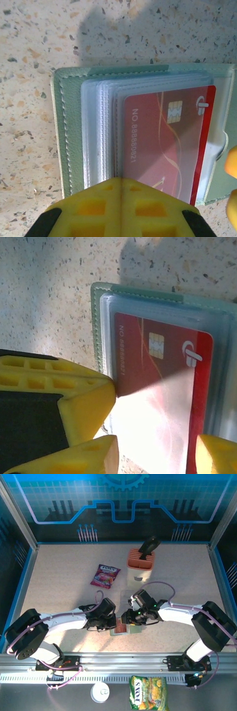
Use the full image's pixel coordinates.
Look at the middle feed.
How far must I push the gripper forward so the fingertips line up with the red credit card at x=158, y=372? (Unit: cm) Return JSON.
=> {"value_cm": 3.0}
